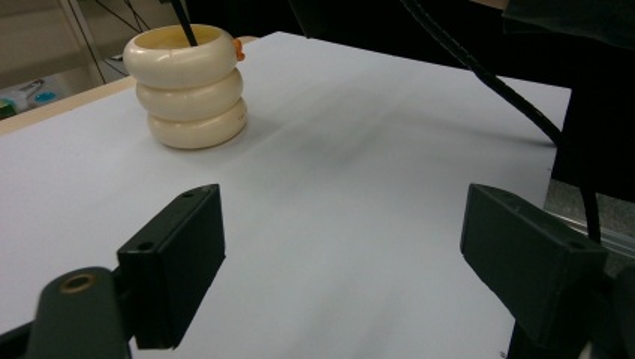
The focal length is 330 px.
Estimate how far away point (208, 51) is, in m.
0.28
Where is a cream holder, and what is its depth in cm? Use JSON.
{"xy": [187, 78], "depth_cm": 28.2}
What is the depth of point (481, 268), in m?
0.09
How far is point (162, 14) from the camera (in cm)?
152.6
